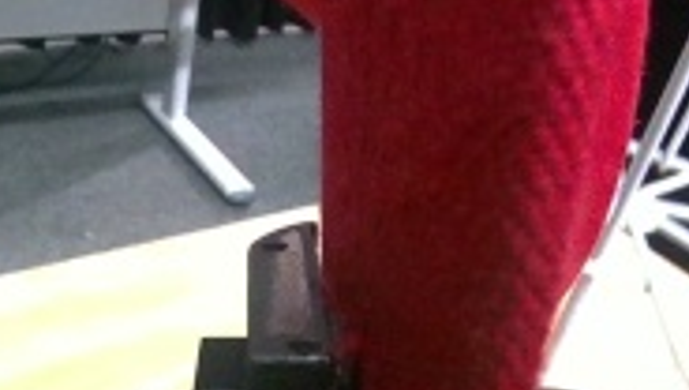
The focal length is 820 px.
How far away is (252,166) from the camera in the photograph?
1.977 metres

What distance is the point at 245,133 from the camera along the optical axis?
2111mm

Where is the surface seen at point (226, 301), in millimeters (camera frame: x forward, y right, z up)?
(524, -78, -70)

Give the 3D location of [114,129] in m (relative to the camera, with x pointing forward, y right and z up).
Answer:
(1.961, -0.564, 0.159)

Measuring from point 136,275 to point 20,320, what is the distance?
86 mm

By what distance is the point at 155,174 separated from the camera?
182.3 centimetres

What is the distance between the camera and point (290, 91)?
7.903 feet

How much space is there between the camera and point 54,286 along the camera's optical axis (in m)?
0.500

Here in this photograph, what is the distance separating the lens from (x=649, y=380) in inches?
21.91

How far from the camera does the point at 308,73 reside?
2551 mm

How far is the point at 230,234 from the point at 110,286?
11.0cm

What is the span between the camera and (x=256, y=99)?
7.570 feet

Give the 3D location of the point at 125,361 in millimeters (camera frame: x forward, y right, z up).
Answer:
(456, -127, -97)

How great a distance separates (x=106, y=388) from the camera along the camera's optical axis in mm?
436
